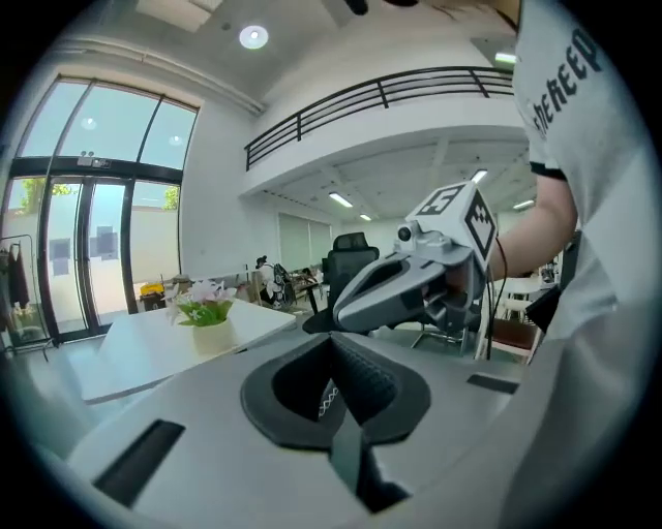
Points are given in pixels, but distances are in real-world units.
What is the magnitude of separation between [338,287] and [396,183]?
3.351 m

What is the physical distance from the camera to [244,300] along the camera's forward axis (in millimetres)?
2598

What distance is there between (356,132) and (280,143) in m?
1.664

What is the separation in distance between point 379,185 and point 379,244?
9.364 feet

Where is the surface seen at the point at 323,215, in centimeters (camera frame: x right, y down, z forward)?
(-22.7, -181.8, 618.9)

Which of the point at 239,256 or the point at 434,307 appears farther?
the point at 239,256

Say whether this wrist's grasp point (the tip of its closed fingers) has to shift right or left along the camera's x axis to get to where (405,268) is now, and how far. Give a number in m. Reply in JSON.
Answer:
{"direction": "right", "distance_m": 0.066}

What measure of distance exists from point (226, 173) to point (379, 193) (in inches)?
155.02

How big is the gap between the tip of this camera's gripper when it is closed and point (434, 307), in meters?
0.090

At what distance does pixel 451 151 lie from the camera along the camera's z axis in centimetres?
193.4

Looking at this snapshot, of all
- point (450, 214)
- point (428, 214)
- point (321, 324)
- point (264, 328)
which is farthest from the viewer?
point (321, 324)

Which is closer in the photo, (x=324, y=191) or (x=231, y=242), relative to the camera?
(x=231, y=242)

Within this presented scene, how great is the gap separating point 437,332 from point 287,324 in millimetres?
1737

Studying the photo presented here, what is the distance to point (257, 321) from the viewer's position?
55.4 centimetres

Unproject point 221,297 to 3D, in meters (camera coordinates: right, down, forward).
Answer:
(-0.304, 0.106, 0.386)

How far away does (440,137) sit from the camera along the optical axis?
159.4 cm

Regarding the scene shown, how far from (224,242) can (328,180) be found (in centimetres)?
259.7

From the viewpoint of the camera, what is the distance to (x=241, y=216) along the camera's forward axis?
3.117 m

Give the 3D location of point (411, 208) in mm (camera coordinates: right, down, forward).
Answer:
(3115, -1963, 5328)

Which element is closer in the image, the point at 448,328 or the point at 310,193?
the point at 448,328

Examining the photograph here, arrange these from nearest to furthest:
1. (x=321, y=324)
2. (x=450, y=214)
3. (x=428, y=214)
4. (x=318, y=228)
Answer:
1. (x=450, y=214)
2. (x=428, y=214)
3. (x=321, y=324)
4. (x=318, y=228)

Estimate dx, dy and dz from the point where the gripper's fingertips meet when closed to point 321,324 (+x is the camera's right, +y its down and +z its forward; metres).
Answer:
(-0.068, 0.463, 1.064)

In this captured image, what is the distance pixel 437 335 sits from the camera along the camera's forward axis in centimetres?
138.9

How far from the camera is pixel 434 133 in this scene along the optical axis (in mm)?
1422

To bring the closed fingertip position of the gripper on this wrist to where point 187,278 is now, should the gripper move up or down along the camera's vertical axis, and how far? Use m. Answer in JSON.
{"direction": "down", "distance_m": 0.252}

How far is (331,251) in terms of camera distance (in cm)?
157.9

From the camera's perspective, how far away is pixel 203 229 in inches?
94.77
